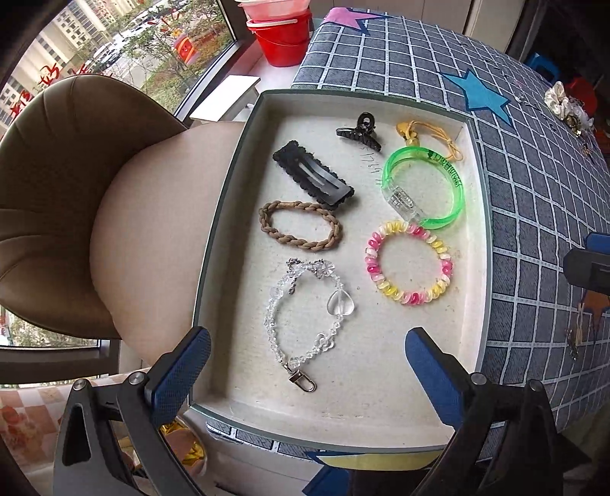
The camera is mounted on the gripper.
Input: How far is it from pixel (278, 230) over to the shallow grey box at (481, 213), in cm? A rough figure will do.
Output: around 17 cm
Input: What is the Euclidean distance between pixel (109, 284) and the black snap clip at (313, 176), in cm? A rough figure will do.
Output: around 46 cm
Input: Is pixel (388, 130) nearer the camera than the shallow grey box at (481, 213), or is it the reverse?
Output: the shallow grey box at (481, 213)
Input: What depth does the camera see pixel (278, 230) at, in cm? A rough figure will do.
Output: around 19 cm
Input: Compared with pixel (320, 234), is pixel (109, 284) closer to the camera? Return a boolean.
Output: false
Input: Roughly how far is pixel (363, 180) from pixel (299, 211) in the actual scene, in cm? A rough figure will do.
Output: around 6 cm
